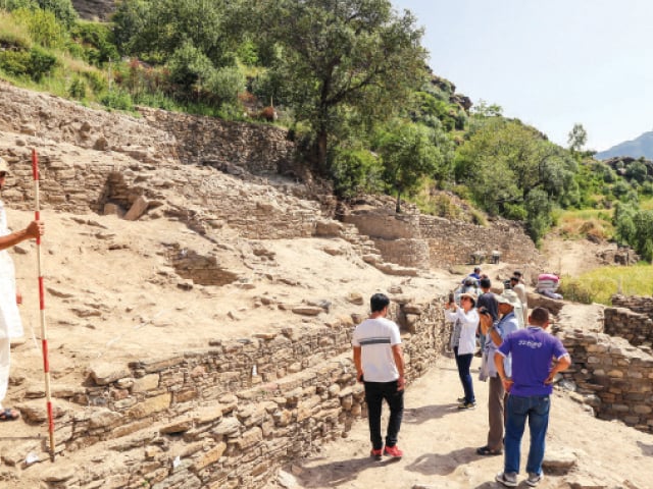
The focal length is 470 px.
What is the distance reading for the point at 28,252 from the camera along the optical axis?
810 cm

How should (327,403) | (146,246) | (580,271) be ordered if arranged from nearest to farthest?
(327,403)
(146,246)
(580,271)

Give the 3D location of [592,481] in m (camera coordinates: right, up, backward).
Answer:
(2.94, -2.62, -5.10)

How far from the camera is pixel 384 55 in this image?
19930 millimetres

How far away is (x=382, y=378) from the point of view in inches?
215

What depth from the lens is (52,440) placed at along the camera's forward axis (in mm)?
3814

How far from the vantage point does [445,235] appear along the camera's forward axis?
25.4 metres

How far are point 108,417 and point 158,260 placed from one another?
5506 millimetres

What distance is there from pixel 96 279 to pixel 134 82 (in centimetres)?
1354

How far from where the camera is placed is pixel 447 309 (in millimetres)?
8514

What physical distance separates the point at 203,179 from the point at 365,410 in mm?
9078

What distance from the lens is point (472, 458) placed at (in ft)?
19.2

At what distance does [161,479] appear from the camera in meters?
4.19

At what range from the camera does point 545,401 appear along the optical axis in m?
4.99

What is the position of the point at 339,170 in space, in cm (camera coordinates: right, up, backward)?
(62, 346, -2219)

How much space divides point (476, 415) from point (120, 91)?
53.7 feet

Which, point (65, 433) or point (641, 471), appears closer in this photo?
point (65, 433)

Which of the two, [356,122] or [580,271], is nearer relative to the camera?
[356,122]

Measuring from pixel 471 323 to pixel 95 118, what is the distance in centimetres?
1225

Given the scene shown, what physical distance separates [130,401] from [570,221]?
45676 mm

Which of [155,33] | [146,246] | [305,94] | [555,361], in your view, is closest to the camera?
[555,361]

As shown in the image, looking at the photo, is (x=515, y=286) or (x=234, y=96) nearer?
(x=515, y=286)

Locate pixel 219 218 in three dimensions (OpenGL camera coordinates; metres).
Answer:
(-2.98, 0.73, -13.53)
